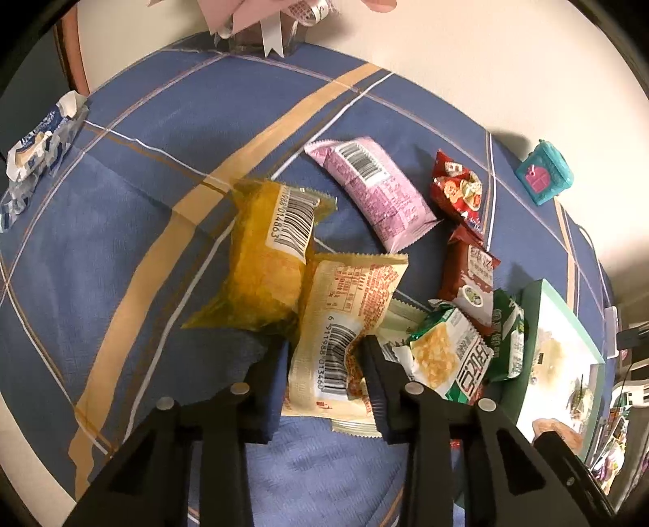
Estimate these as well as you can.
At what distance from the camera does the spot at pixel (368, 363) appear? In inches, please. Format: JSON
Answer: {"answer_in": 3.9}
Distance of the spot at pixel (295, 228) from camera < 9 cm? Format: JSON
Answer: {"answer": false}
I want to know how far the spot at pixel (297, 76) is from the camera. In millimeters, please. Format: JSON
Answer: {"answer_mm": 245}
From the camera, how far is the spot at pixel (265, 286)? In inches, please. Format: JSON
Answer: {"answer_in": 4.3}
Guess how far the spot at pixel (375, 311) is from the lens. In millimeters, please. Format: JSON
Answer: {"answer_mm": 119}
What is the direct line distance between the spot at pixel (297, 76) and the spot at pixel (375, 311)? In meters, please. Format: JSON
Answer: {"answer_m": 0.311}
